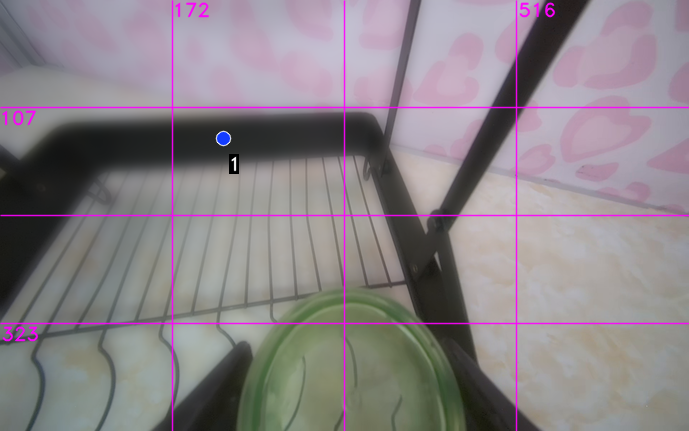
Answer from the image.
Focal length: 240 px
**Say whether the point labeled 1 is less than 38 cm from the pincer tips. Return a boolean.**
True

